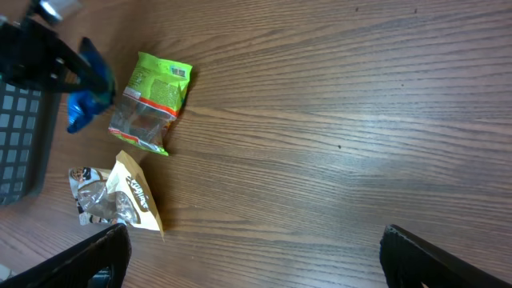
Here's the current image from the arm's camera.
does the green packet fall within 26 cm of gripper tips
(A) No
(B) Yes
(A) No

